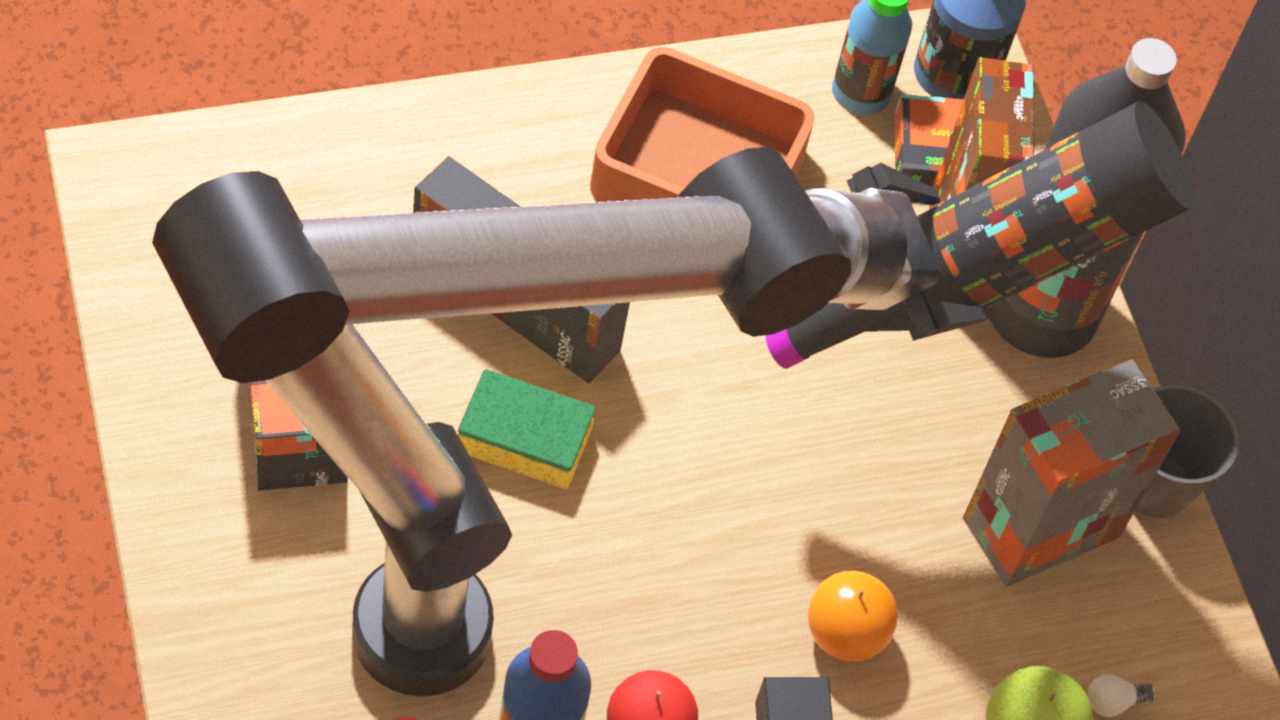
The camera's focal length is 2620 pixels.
I'd like the distance from the camera to the sponge near [526, 428].
6.1 feet
Find which of the tray near [690, 127] and the bottle near [1028, 224] lies farther from the camera.
the tray
The bottle near [1028, 224] to the tray near [690, 127], how far?
1.4 feet
Range to the surface at [276, 707]?
5.8 feet
